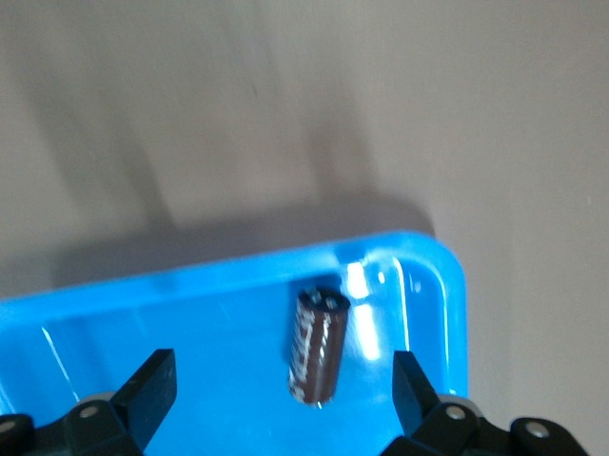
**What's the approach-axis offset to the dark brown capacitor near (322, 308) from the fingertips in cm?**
3.2

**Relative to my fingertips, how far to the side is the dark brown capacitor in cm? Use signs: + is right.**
+1.8

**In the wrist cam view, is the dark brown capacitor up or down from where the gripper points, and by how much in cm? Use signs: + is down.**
-1.9

